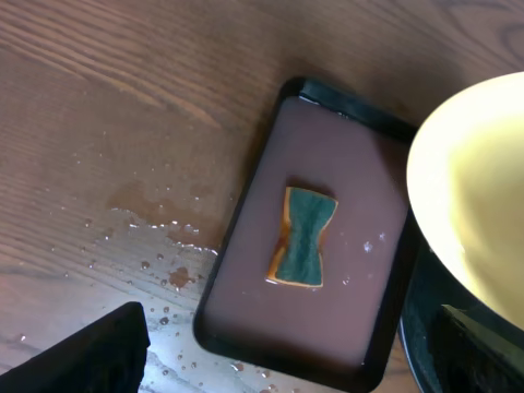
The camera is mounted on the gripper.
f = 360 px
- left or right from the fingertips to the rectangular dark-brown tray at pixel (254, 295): left
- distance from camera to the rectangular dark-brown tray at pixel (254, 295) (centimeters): 35.3
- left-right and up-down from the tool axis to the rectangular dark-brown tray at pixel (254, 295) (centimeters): 3.4 to the left / 17.1 down
